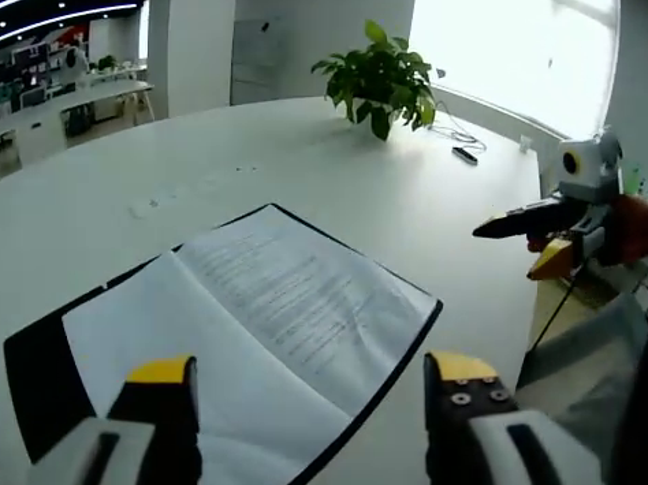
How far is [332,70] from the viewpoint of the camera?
808mm

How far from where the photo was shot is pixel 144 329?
0.833ft

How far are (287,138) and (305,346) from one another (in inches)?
25.42

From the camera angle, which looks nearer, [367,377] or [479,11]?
[367,377]

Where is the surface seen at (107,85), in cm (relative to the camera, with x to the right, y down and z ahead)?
(-213.2, -152.9, 192.0)

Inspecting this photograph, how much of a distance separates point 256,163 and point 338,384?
1.675 feet

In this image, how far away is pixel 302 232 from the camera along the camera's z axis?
1.395ft

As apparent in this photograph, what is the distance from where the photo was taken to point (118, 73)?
10.782ft

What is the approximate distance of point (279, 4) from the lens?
2327 millimetres

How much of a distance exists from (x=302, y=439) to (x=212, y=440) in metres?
0.075

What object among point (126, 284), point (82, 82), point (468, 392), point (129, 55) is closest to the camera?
point (468, 392)

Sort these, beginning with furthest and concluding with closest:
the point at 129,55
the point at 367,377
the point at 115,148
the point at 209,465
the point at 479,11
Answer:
the point at 129,55 > the point at 479,11 > the point at 115,148 > the point at 367,377 > the point at 209,465

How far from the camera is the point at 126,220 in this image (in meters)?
0.397

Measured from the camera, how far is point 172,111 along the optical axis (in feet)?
7.489

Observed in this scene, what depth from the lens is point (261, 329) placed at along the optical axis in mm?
281

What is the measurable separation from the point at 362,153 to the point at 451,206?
0.293m

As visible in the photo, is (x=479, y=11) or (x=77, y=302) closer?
(x=77, y=302)

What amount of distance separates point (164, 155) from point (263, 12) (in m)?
3.043

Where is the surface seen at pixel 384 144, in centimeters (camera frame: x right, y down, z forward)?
(19.3, -30.6, 85.4)

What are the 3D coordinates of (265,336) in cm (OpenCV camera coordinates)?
(-5.7, 9.5, 27.4)

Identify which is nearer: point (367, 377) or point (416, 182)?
point (367, 377)

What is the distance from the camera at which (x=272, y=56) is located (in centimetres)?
268.5

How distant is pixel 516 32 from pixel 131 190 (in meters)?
2.603
